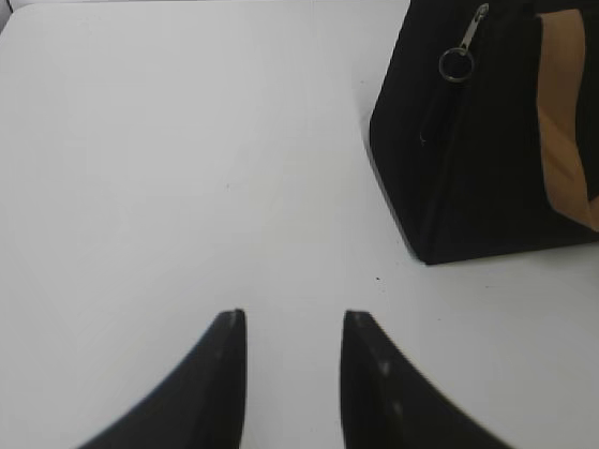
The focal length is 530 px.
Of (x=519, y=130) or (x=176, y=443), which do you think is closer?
(x=176, y=443)

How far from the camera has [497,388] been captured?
365 mm

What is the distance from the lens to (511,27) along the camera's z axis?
0.311 meters

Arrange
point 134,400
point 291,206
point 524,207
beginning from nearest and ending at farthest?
point 134,400 → point 524,207 → point 291,206

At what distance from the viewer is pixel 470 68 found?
0.329 metres

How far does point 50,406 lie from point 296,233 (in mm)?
219

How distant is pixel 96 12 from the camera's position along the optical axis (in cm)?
68.2

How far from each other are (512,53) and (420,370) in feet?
0.704

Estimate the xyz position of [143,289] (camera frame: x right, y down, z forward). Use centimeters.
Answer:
(-12.1, 5.0, 40.6)

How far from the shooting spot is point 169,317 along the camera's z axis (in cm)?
39.1

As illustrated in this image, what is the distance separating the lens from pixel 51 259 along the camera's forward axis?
0.421 meters

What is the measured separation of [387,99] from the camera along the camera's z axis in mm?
464

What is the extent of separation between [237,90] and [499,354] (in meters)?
0.373

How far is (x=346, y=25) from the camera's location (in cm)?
67.3

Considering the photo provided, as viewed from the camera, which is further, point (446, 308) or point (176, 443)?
point (446, 308)

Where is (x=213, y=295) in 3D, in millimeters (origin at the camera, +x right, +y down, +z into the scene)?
(-66, 54, 405)

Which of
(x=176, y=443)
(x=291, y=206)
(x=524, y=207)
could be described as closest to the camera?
(x=176, y=443)

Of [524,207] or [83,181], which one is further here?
[83,181]

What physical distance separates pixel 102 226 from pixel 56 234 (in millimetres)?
37

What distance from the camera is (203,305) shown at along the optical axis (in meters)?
0.398

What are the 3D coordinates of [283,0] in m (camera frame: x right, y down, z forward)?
(-0.022, -0.306, 0.714)

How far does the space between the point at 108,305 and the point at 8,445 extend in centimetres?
10.8

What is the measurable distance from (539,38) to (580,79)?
0.042 metres
